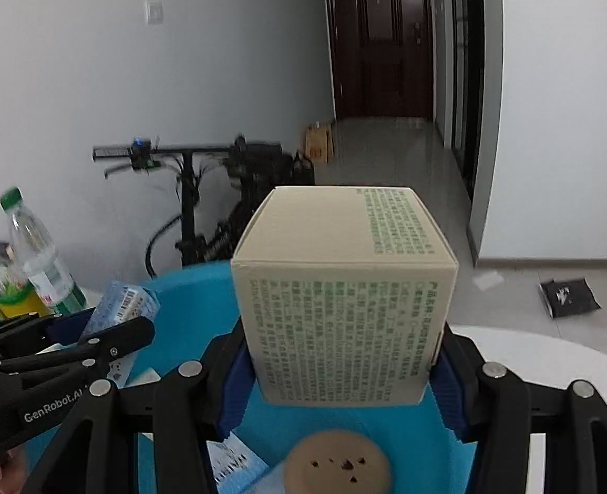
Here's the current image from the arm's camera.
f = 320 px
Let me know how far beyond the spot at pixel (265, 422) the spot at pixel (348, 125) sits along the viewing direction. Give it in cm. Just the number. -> 329.7
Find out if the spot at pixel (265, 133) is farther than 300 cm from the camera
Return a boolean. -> false
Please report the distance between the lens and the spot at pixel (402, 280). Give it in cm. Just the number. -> 7.5
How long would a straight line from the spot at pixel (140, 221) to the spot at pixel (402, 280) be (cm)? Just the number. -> 116.5
